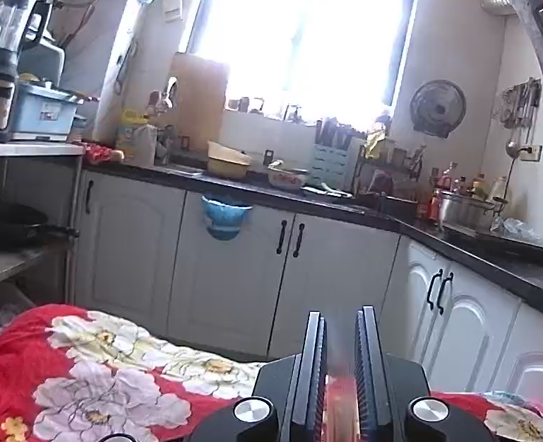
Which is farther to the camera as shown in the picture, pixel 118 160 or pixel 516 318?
pixel 118 160

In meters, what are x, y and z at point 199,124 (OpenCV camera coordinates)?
(-0.354, -0.459, 2.053)

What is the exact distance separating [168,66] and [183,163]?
1.687 feet

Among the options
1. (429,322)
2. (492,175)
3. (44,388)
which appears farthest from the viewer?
(492,175)

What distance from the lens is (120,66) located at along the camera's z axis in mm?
1903

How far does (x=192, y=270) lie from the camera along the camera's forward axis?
161.5 cm

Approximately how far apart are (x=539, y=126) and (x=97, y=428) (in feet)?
6.391

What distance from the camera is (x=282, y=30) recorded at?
214.8 centimetres

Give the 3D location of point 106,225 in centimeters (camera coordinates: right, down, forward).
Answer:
(-63.5, 1.5, 158.7)

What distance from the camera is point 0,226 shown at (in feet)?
3.972

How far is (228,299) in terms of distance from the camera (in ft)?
5.363

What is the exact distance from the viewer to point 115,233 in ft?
5.221

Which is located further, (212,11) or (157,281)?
(212,11)

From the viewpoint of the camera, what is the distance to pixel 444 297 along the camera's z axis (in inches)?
46.16

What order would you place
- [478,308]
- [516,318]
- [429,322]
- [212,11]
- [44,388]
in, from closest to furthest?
[44,388]
[516,318]
[478,308]
[429,322]
[212,11]

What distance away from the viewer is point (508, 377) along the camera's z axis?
2.545ft

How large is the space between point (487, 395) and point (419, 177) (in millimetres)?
1605

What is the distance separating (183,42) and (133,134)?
0.571 metres

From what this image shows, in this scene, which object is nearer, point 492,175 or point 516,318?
point 516,318

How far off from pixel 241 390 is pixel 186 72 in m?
1.858

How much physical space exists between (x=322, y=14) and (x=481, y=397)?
2.105 metres

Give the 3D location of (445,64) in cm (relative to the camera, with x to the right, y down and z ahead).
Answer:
(89.1, -83.1, 205.8)

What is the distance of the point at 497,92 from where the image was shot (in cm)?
205.1
